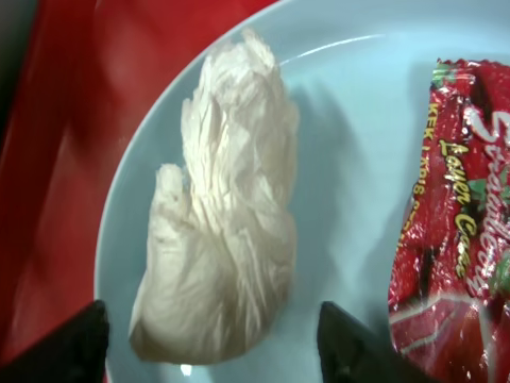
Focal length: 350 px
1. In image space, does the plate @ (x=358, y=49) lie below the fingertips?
no
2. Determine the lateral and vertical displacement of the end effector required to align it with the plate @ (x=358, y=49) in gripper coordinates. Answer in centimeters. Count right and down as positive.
(+4.3, -6.7)
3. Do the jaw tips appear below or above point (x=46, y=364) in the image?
above
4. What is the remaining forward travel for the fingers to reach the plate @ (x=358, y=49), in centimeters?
3.8
